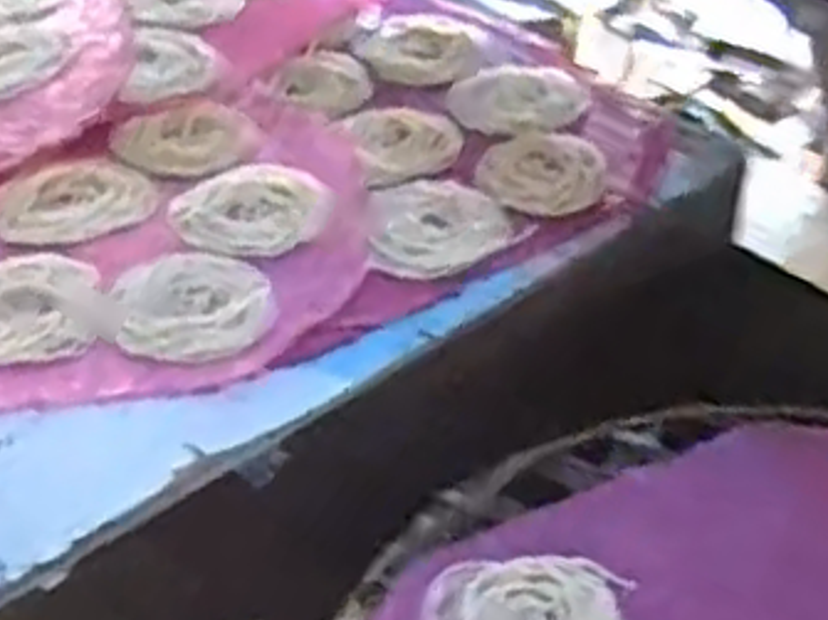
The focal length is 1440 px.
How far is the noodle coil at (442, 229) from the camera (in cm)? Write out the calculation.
Edges: (369, 234), (516, 234)
True span ≈ 7.5 cm
Span in pixels = 516 - 369 = 147 px
Distance from the camera = focal length * true span / span in pixels = 1440 * 7.5 / 147 = 73.5 cm
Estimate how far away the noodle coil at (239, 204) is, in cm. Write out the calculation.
Edges: (166, 209), (332, 209)
True span ≈ 8.4 cm
Span in pixels = 332 - 166 = 166 px
Distance from the camera = focal length * true span / span in pixels = 1440 * 8.4 / 166 = 72.9 cm
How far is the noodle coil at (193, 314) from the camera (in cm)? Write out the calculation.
Edges: (111, 307), (276, 307)
True span ≈ 7.6 cm
Span in pixels = 276 - 111 = 165 px
Distance from the camera = focal length * true span / span in pixels = 1440 * 7.6 / 165 = 66.3 cm
